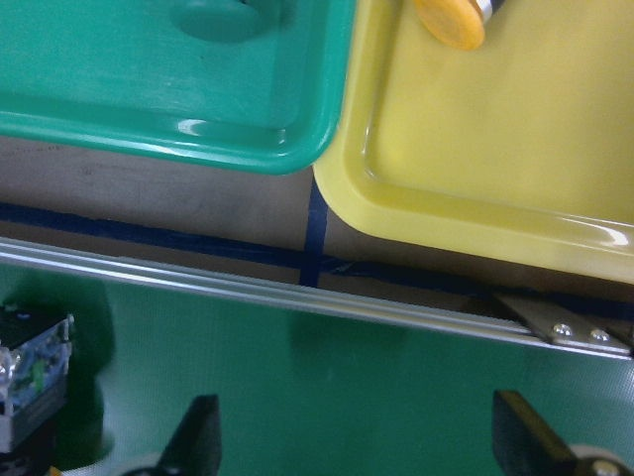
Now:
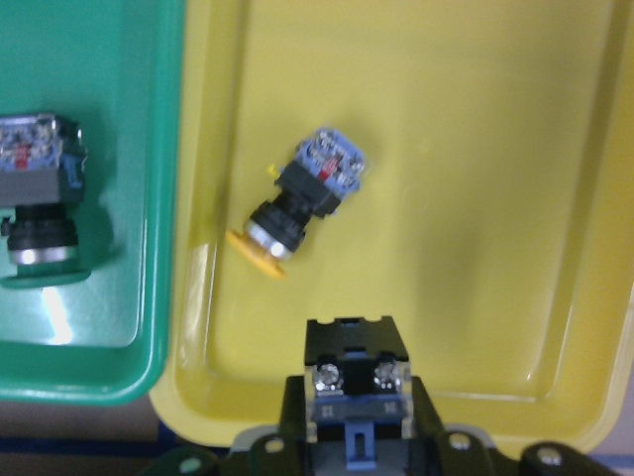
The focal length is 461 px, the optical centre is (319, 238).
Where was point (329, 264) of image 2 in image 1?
[519, 55]
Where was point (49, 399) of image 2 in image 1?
[207, 160]
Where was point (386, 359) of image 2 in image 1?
moved
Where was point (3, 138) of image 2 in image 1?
out of view
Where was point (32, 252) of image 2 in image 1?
out of view
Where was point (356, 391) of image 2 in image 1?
out of view
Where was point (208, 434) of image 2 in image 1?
[371, 225]
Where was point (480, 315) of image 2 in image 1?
out of view
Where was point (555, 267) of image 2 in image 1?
out of view
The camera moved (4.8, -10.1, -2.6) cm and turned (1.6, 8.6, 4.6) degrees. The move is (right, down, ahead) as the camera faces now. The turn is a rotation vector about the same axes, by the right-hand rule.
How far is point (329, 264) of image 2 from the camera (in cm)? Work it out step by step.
Same point in image 1: (519, 55)
Lens distortion: small
With the camera's turn undone = (519, 55) rotated by (-1.6, -8.6, -4.6) degrees = (426, 66)
Shift in y = 66 - 264 = -198 px
Pixels from centre = 66 - 238 = -172 px
Depth = (focal length × move down - pixels from centre × move ahead) / shift = (461 × (-10.1) - (-172) × (-2.6)) / (-198) = (-4656.1 - 447.2) / (-198) = -5103.3 / (-198) = 25.8 cm
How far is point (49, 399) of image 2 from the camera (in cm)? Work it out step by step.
Same point in image 1: (207, 160)
Lens distortion: small
With the camera's turn undone = (207, 160) rotated by (-1.6, -8.6, -4.6) degrees = (125, 182)
Shift in y = 182 - 399 = -217 px
Pixels from centre = 182 - 238 = -56 px
Depth = (focal length × move down - pixels from centre × move ahead) / shift = (461 × (-10.1) - (-56) × (-2.6)) / (-217) = (-4656.1 - 145.6) / (-217) = -4801.7 / (-217) = 22.1 cm
